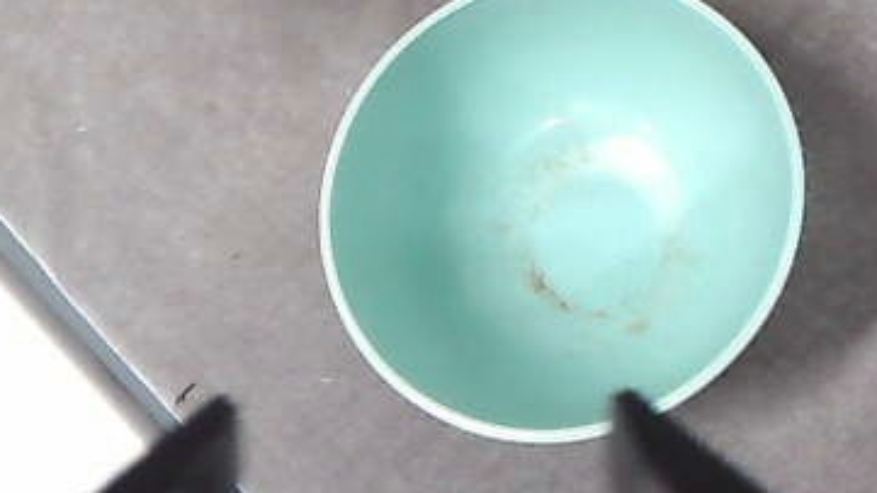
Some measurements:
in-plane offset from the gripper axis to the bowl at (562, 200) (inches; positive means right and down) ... (1.6, 2.1)
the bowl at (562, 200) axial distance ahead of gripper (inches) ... 7.5
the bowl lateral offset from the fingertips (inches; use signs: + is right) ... 1.6
